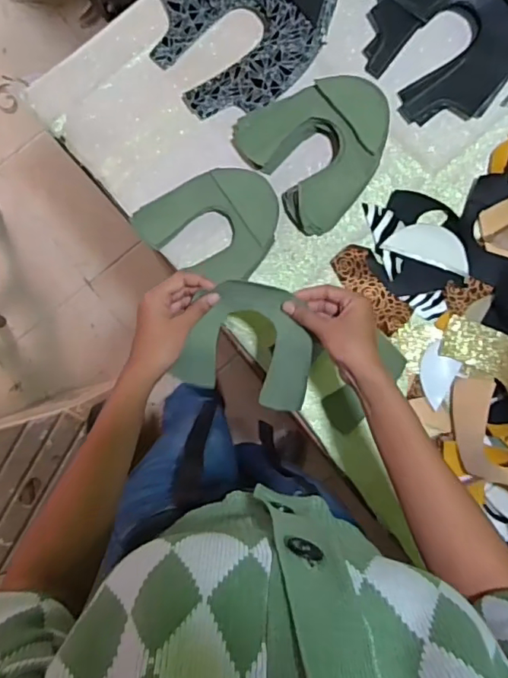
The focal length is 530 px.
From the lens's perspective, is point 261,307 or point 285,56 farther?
point 285,56

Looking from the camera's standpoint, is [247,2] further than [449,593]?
Yes

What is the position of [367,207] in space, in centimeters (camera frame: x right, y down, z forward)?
(14.7, -17.0, 68.9)

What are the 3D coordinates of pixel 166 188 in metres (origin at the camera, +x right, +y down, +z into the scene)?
(-0.113, -0.195, 0.688)

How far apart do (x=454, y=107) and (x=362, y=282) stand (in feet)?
0.831

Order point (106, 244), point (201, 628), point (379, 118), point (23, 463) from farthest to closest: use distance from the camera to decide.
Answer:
point (106, 244) → point (23, 463) → point (379, 118) → point (201, 628)

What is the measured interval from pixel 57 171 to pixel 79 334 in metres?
0.440

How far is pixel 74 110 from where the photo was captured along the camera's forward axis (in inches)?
26.86

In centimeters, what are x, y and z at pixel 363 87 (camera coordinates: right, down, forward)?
(13.1, -30.3, 64.3)

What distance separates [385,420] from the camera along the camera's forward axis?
0.494m

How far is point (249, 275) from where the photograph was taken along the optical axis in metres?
0.680

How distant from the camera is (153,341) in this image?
52.3 cm

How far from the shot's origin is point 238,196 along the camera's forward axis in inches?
26.48

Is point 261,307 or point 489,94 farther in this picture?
point 489,94

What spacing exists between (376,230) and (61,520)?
498mm

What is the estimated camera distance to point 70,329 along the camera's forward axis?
1.402m

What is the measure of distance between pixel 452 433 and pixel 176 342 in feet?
1.201

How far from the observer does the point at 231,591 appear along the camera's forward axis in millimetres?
275

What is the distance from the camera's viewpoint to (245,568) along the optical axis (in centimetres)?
29.1

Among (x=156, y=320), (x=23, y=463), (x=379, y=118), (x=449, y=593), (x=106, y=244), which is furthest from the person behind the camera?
(x=106, y=244)

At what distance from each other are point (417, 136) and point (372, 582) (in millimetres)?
581

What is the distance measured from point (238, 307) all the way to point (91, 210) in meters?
0.981

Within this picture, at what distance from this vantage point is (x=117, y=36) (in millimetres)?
691
